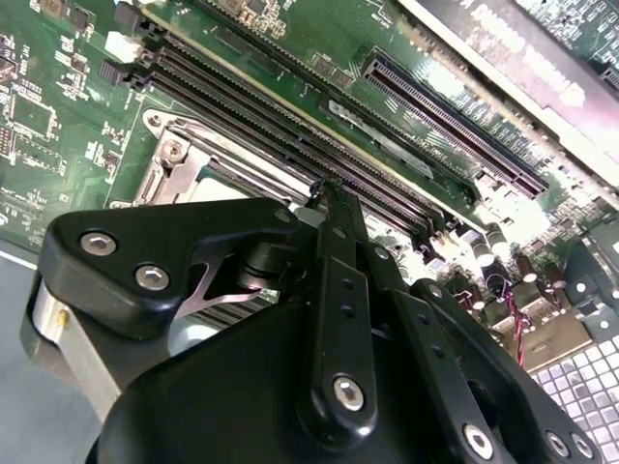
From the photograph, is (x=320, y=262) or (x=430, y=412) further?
(x=320, y=262)

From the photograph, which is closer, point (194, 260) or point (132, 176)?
point (194, 260)

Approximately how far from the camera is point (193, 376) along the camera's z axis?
0.062 metres

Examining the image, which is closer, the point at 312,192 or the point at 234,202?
the point at 234,202

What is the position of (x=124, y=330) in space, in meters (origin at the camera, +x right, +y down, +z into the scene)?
(-0.035, 0.019, 0.071)

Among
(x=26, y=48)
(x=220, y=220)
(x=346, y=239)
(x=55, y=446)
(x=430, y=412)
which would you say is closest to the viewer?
(x=430, y=412)

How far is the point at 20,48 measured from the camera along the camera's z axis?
0.476 feet

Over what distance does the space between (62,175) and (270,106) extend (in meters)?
0.109

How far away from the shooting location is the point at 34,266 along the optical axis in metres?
0.215

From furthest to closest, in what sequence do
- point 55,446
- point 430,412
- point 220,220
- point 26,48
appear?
point 55,446 → point 26,48 → point 220,220 → point 430,412

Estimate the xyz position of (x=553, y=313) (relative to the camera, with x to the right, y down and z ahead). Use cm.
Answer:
(12.5, 4.3, 19.4)

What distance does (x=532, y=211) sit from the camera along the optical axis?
0.175 m

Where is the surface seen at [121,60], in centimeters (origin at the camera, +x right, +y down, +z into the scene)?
(-6.4, -5.8, 13.0)

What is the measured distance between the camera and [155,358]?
71 mm

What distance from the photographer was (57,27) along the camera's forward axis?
0.457ft

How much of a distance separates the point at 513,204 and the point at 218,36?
0.142m

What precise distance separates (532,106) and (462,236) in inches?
3.67

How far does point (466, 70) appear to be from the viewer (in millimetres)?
72

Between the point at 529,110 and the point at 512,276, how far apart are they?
147 mm

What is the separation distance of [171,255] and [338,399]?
0.045 m

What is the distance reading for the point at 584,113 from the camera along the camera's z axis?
0.075m

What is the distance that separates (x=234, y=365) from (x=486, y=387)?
66 millimetres

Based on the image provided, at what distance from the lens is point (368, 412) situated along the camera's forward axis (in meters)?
0.063
